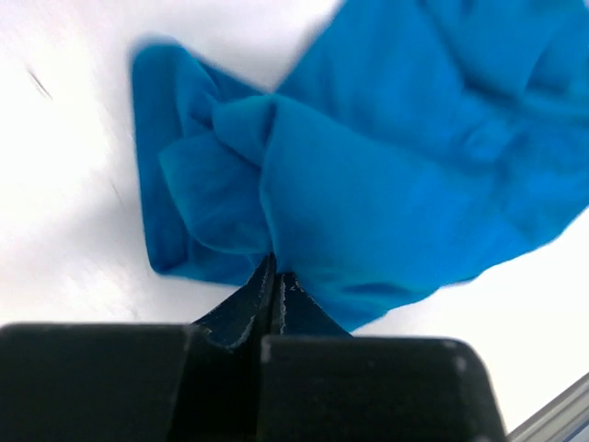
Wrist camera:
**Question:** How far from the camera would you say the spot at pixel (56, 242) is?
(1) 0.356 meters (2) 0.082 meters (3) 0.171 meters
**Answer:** 3

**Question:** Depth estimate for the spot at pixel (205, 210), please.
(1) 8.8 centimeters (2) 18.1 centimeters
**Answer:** 2

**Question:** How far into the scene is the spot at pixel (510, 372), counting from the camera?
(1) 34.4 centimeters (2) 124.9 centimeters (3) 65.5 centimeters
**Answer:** 1

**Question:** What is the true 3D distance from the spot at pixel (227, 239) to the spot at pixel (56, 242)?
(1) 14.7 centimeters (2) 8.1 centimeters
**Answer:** 2

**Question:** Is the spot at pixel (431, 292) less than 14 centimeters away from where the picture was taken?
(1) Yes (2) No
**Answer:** 2

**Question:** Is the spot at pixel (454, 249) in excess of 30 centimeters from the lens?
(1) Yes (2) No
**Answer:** 2

